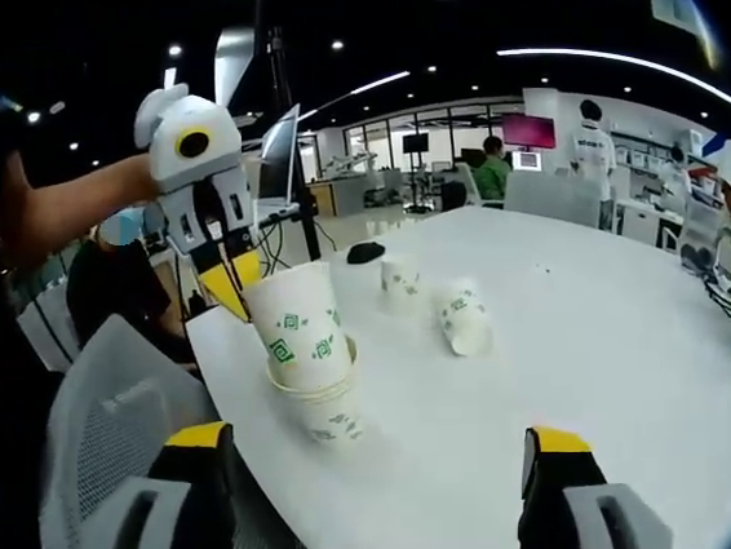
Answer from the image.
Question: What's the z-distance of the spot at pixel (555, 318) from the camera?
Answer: 34.0 centimetres

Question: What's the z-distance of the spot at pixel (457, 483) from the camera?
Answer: 16.3 centimetres

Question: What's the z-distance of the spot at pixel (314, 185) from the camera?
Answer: 507.7 centimetres

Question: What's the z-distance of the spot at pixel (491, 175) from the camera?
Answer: 206.1 centimetres

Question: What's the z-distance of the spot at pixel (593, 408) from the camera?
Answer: 18.4 centimetres

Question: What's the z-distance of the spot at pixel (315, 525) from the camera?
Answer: 14.2 centimetres

